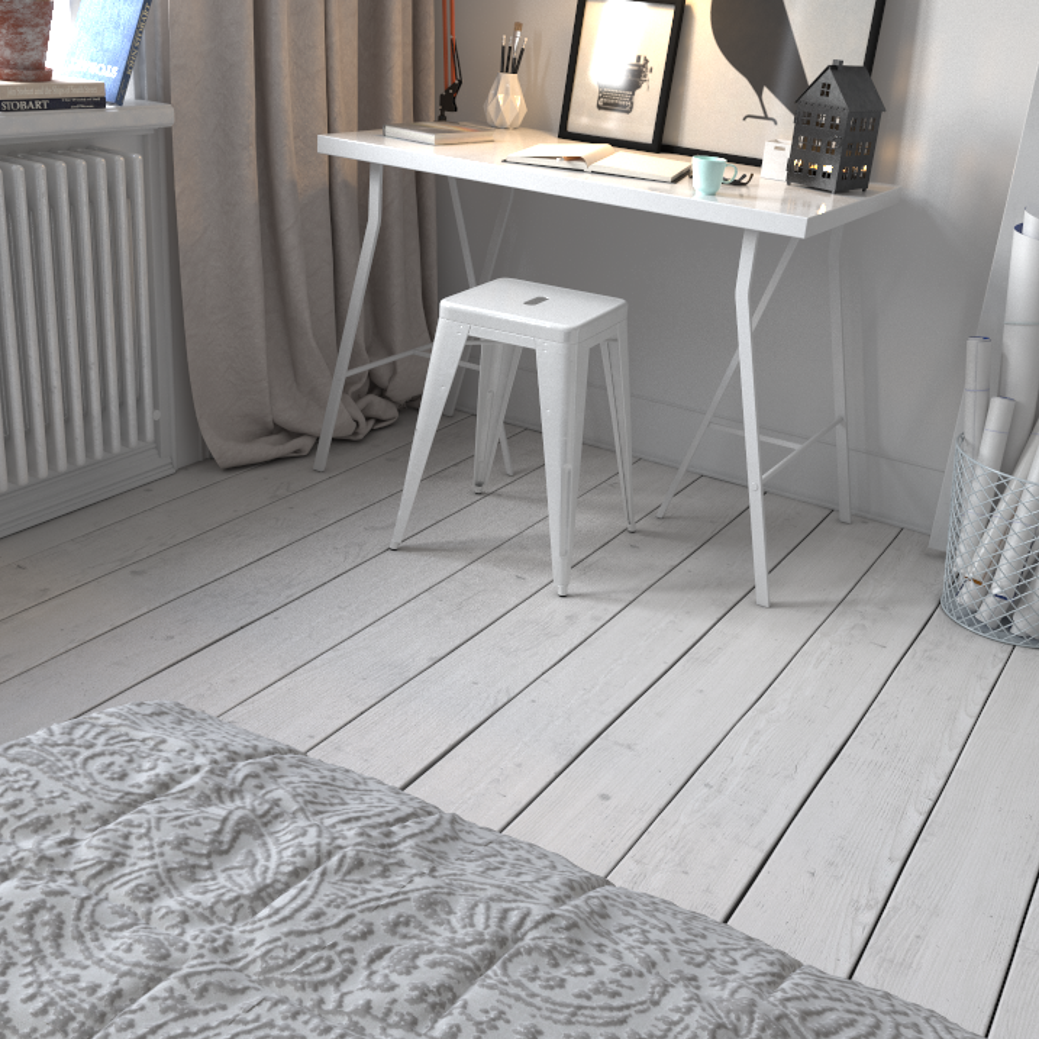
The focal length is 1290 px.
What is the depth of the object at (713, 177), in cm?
242.0
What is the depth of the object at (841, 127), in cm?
260.2
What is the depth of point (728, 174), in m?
2.549
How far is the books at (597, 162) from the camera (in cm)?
265.0
